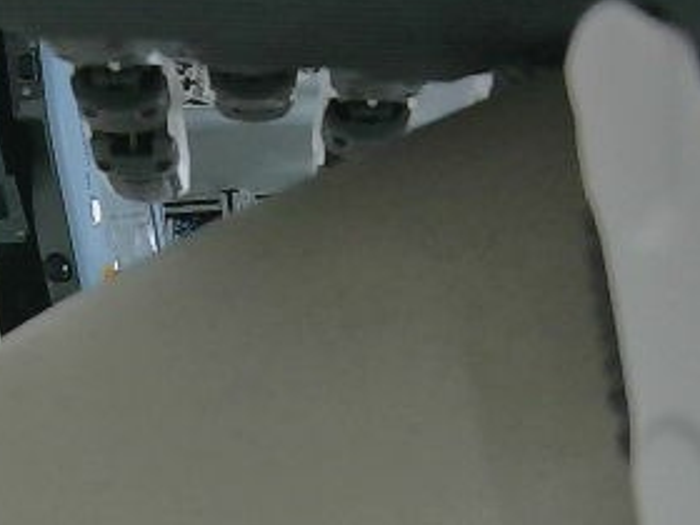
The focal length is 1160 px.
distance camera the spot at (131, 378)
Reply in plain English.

Somewhere near 11.6 centimetres.

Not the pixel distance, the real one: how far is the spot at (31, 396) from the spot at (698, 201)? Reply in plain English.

Estimated: 7.3 centimetres.

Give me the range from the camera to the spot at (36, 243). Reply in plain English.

63.9 centimetres from the camera.

